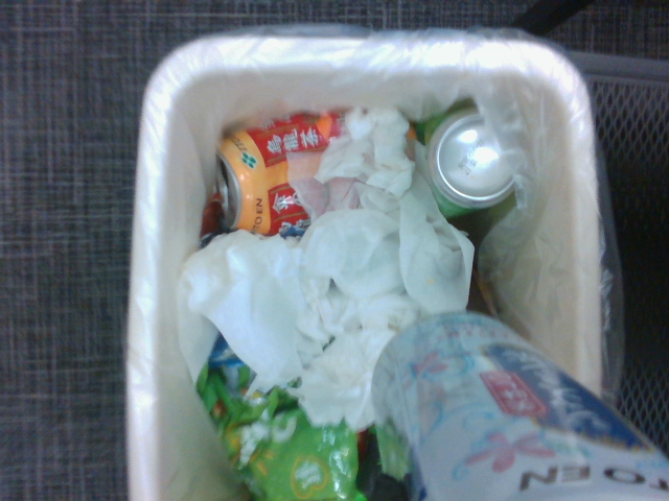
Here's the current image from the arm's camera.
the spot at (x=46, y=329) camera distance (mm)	451
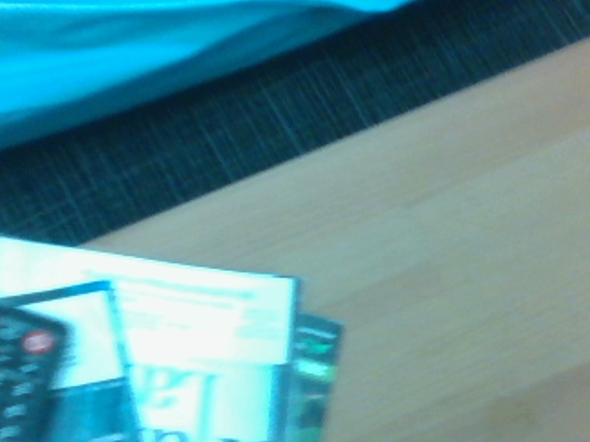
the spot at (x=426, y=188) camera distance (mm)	486
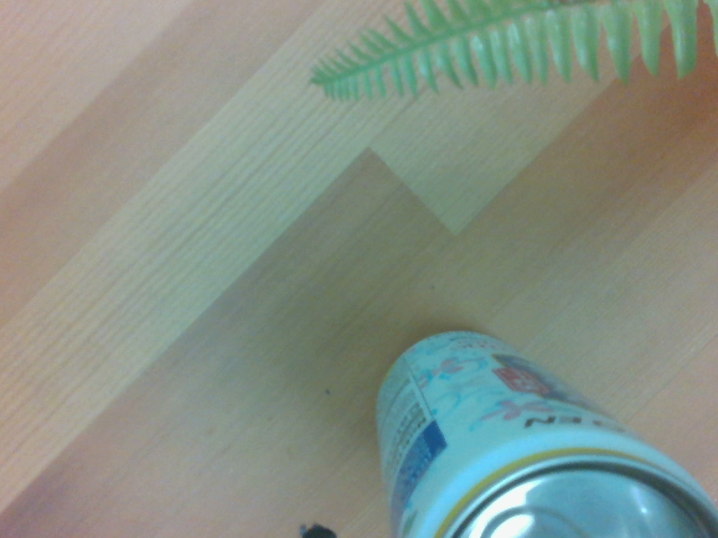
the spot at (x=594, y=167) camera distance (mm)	237
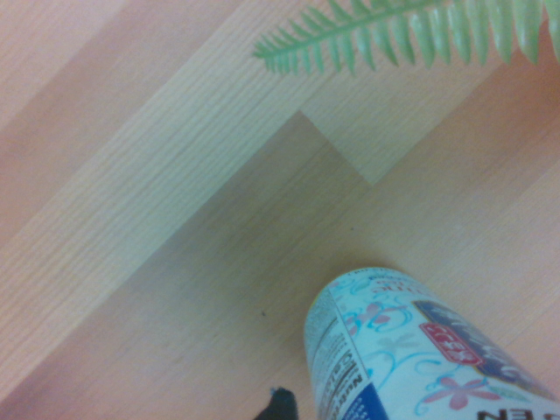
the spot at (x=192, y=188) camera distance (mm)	185
